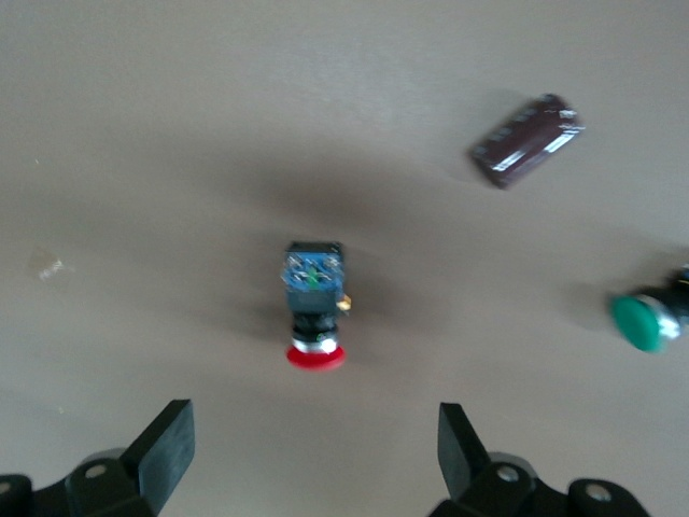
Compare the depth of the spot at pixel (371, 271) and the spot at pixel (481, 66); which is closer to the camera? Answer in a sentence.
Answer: Between the spot at pixel (371, 271) and the spot at pixel (481, 66), the one that comes first in depth is the spot at pixel (481, 66).
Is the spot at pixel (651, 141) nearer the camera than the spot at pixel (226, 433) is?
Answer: Yes.
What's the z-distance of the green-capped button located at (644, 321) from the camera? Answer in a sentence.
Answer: The camera is separated from the green-capped button located at (644, 321) by 258mm.
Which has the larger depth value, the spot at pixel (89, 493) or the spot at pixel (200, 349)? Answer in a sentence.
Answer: Checking the spot at pixel (89, 493) against the spot at pixel (200, 349), the farther from the camera turns out to be the spot at pixel (200, 349).
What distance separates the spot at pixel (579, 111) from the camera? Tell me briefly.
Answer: The depth of the spot at pixel (579, 111) is 244mm.
